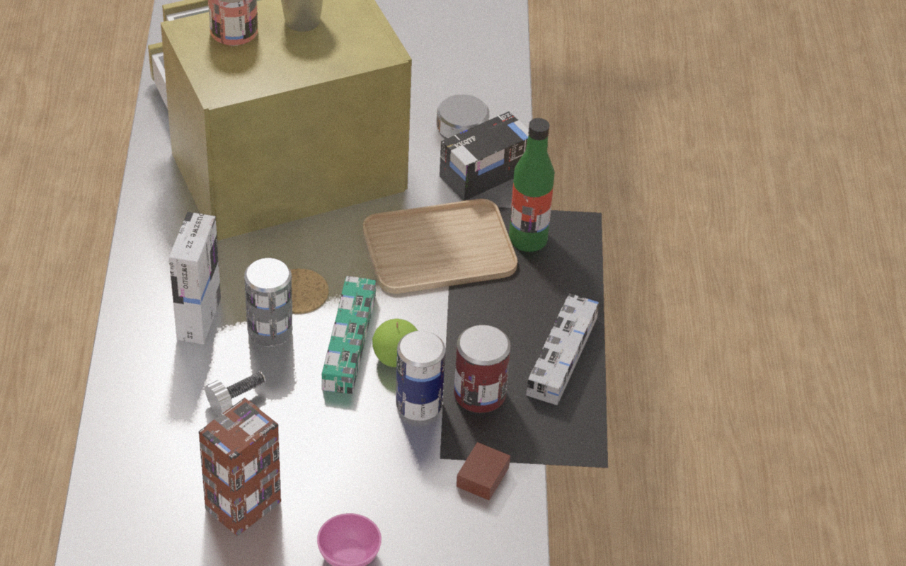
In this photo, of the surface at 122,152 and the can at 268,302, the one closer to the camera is the can at 268,302.
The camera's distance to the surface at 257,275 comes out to 2.71 m.
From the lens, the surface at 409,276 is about 2.88 m away.
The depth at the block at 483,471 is 2.60 m.
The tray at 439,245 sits 2.93 m from the camera.
